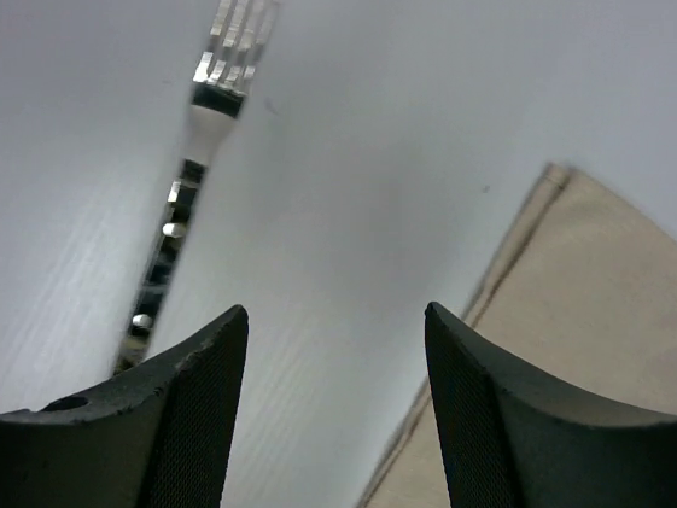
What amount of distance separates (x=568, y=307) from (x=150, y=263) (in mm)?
254

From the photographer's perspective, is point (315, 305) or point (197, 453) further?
point (315, 305)

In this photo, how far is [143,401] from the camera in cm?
7.6

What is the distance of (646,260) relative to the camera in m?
0.316

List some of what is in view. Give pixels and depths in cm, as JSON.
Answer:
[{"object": "napkin", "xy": [584, 361], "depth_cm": 31.6}, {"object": "fork", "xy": [187, 192], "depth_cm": 23.2}]

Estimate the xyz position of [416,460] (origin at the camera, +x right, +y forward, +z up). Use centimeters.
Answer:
(4.9, 29.3, -12.8)

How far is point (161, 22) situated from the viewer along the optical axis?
0.710 feet

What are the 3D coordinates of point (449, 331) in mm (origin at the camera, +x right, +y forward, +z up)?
(28, 117, -19)

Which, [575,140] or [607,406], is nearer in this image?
[607,406]

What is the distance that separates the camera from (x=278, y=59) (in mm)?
233

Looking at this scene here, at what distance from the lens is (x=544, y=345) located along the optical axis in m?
0.305

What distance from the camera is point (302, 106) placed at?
0.240 m

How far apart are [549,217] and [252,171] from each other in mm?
181

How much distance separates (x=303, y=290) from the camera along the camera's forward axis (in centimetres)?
25.6

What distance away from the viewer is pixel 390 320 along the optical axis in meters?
0.273

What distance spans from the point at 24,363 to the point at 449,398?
0.689ft

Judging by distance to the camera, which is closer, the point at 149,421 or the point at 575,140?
the point at 149,421

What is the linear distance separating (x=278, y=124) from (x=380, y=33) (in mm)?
72
